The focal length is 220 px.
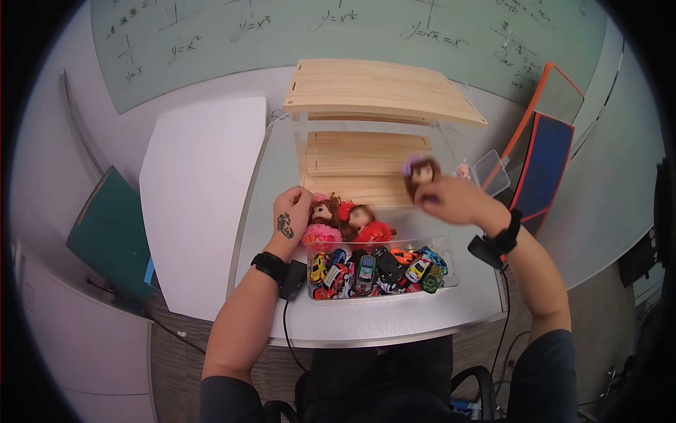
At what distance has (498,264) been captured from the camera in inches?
11.23

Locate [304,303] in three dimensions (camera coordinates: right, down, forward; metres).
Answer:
(-0.067, 0.165, 0.368)

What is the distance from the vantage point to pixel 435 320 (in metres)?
0.35

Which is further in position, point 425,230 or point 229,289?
point 425,230

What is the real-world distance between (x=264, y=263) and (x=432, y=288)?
27.5 centimetres

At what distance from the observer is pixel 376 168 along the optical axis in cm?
48.9

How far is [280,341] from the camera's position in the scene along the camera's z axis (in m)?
0.34

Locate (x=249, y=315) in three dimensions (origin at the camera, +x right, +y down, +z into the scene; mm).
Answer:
(-142, 157, 287)

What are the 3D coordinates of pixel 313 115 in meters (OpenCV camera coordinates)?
(-0.062, -0.218, 0.447)

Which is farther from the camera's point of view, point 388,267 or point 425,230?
point 425,230

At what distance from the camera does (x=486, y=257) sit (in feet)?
0.95

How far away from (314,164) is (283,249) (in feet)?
0.68

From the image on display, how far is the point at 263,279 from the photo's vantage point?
0.33 m

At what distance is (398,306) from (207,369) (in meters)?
0.35

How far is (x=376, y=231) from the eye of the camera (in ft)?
1.26

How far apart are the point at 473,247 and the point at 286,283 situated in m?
0.32

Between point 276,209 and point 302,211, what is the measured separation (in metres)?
0.05

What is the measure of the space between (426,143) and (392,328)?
1.397 feet

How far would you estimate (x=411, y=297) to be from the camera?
37.1cm

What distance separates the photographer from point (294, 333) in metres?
0.34
